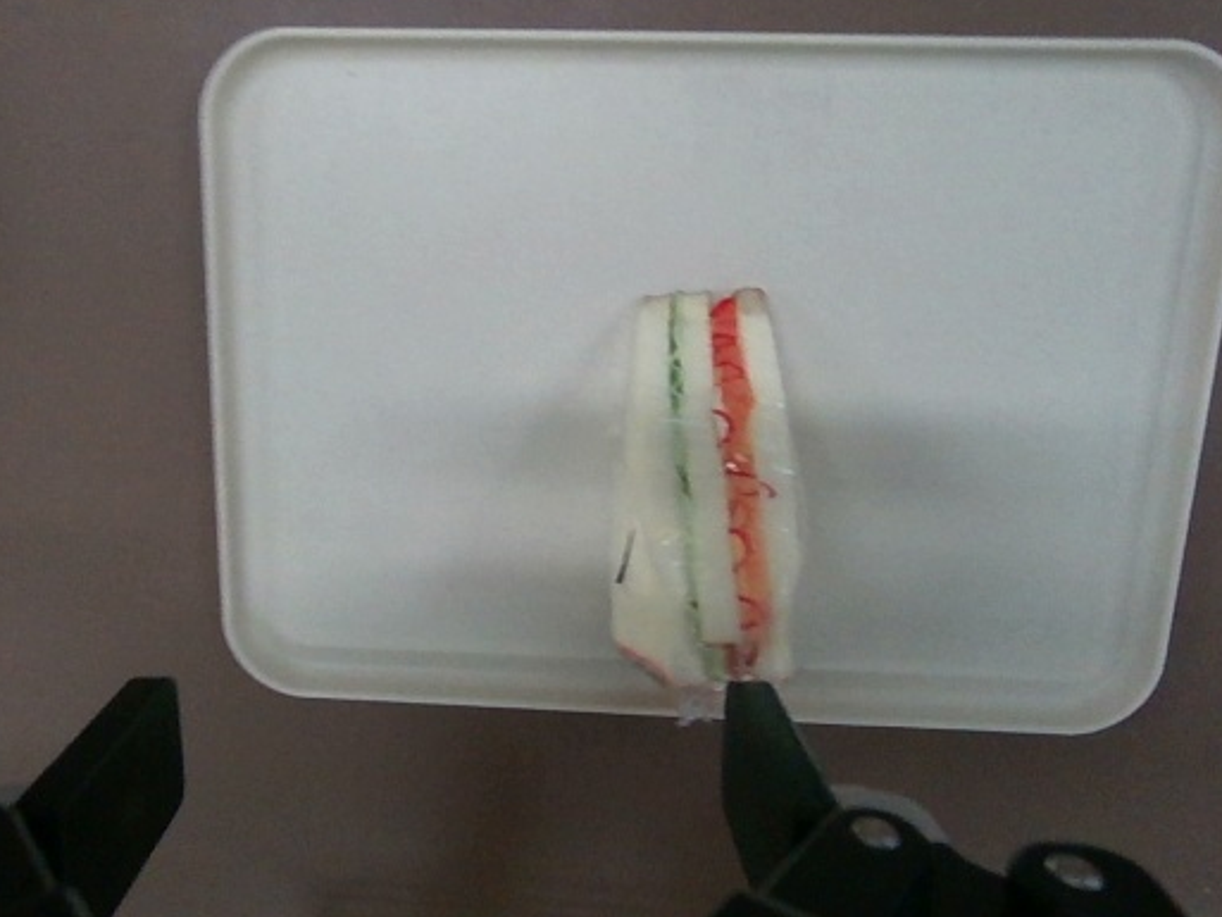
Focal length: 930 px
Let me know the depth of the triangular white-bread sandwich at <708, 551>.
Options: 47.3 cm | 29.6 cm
29.6 cm
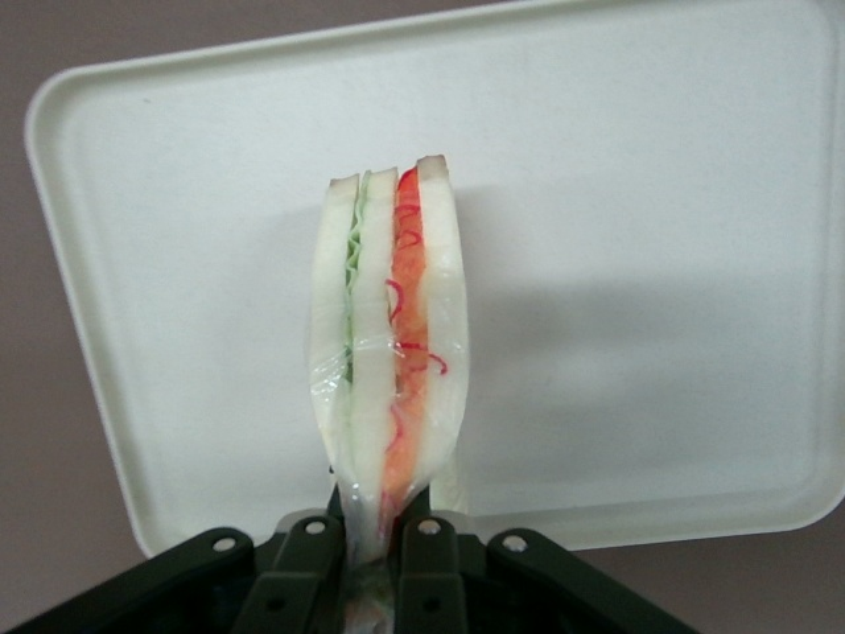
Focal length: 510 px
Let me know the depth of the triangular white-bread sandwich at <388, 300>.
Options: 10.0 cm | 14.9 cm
14.9 cm
